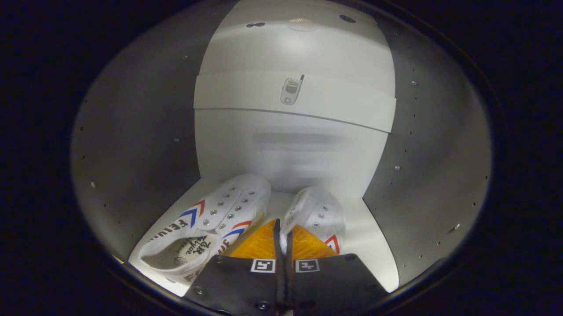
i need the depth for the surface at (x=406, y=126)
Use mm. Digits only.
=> 150
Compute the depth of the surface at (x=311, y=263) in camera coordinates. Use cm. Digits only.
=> 6
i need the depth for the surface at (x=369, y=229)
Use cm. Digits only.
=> 17
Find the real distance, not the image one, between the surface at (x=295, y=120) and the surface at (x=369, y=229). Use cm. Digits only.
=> 23
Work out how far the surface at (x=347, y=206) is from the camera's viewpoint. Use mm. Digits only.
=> 233
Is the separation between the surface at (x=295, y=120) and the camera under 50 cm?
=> yes
